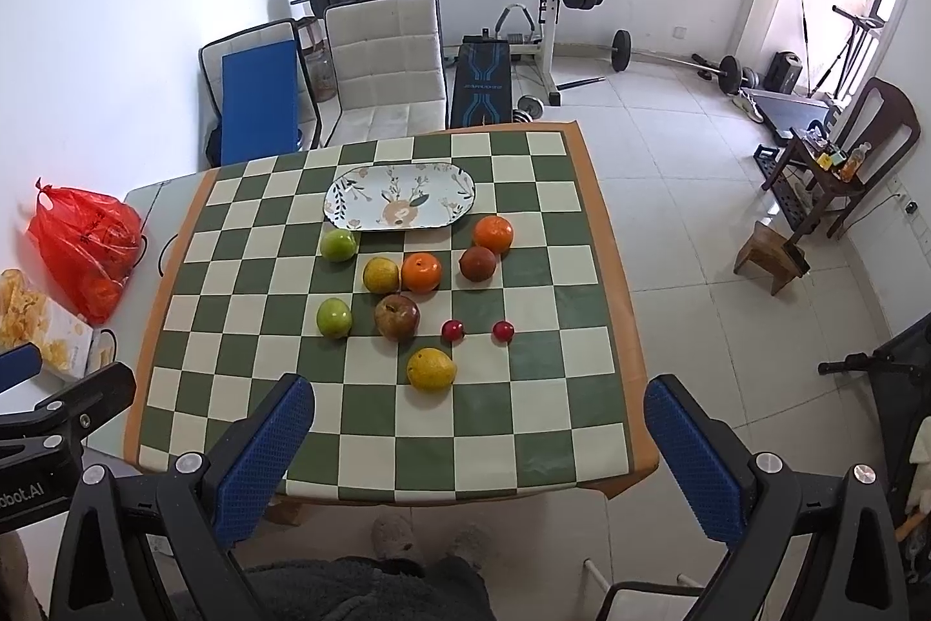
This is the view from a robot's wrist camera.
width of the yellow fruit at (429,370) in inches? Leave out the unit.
2.6

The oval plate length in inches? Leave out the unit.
11.2

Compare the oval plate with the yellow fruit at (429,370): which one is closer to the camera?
yellow fruit

